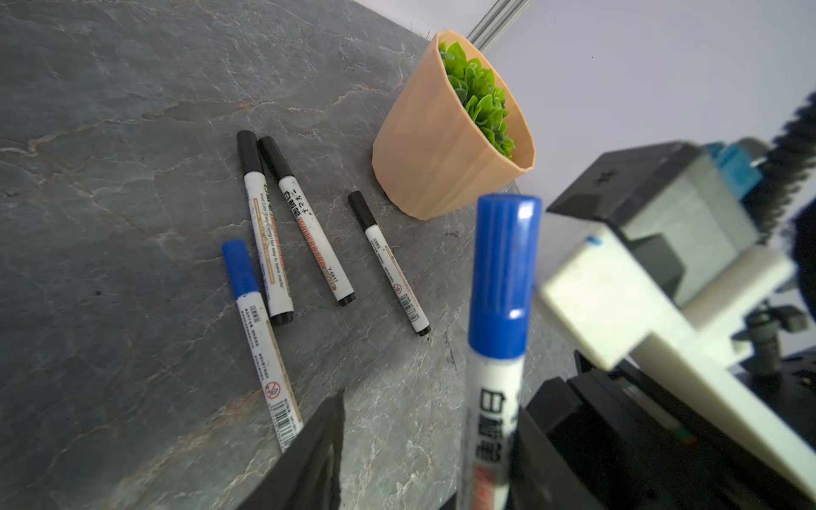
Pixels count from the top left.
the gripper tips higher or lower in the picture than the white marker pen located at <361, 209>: Lower
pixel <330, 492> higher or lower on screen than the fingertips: Lower
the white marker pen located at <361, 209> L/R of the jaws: Left
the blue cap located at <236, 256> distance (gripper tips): 0.147 metres
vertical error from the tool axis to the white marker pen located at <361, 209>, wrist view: 0.002 metres up
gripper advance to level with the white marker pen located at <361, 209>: 0.188 metres
